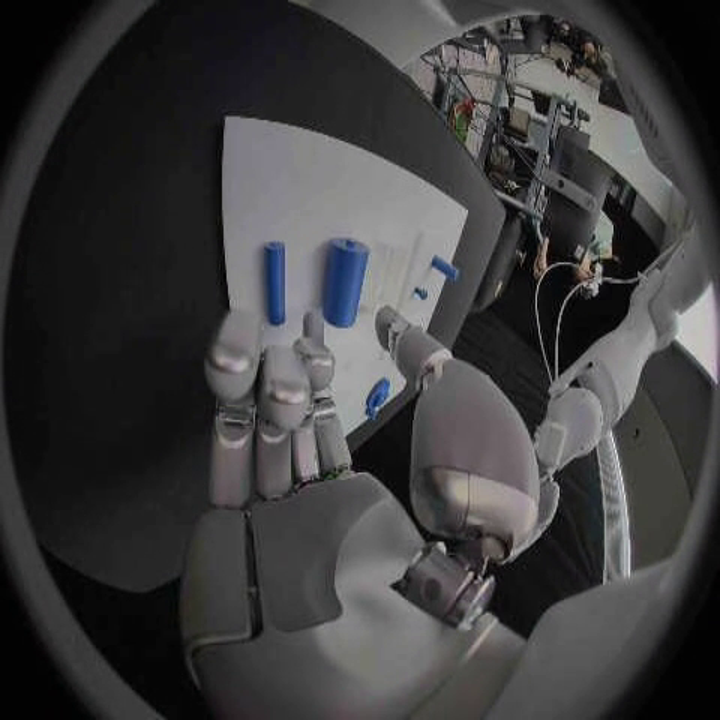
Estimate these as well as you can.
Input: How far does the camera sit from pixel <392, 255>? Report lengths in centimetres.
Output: 21.8 centimetres.
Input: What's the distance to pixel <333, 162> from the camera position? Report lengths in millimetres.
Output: 123 millimetres.
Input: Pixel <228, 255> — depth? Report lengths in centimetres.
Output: 11.3 centimetres.
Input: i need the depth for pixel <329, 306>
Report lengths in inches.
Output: 6.9 inches.
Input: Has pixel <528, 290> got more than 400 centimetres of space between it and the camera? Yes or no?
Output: No.
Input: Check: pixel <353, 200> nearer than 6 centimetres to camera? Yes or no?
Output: No.
